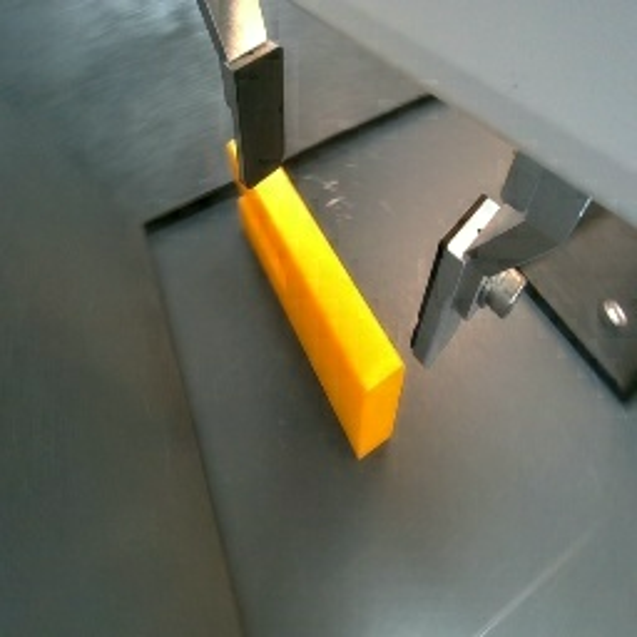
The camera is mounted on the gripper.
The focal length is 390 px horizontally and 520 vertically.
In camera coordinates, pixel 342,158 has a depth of 12.2 inches.
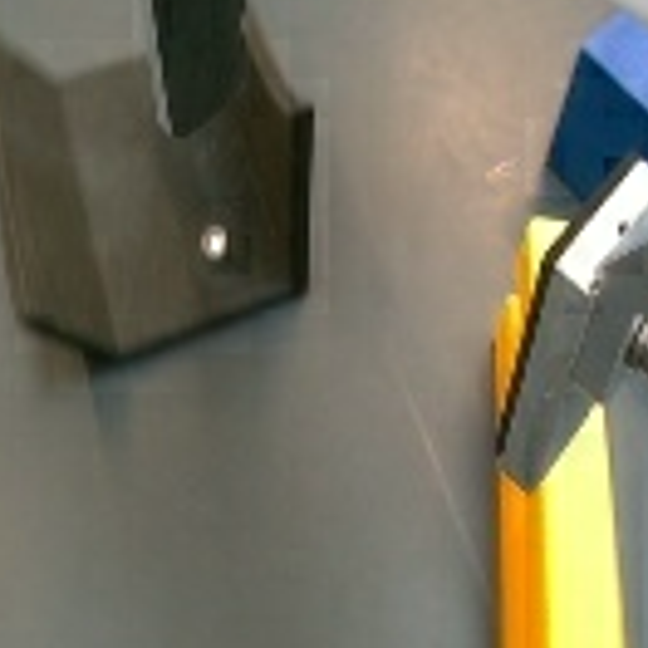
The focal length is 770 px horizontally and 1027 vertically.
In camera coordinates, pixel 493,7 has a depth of 15.7 inches.
